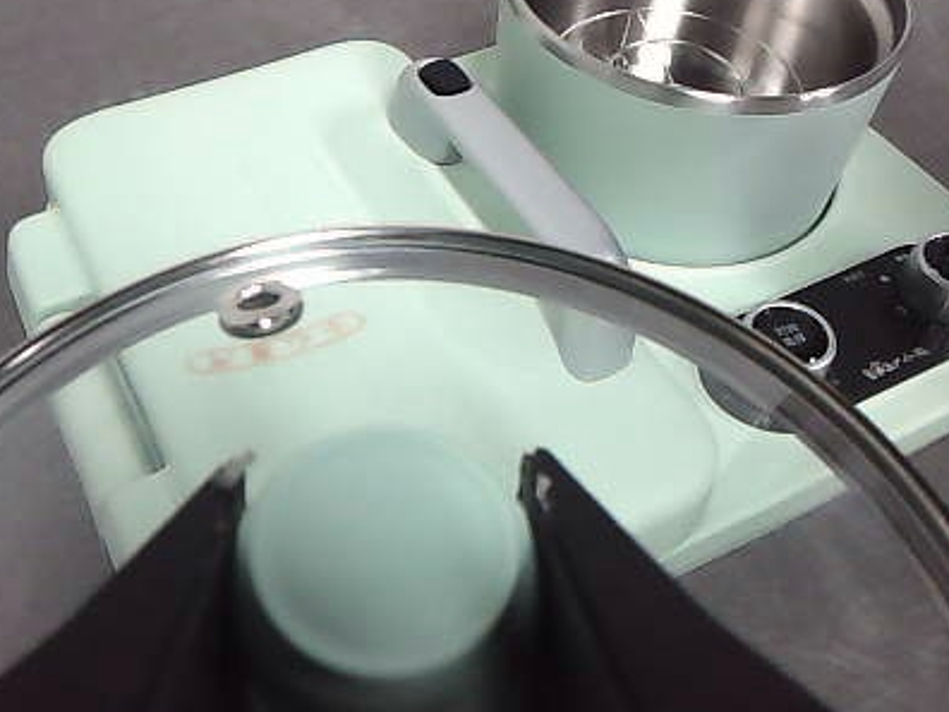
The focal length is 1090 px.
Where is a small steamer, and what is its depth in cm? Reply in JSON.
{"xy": [691, 111], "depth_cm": 37.8}
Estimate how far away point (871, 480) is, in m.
0.157
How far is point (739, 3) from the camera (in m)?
0.493
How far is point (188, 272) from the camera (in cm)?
18.3
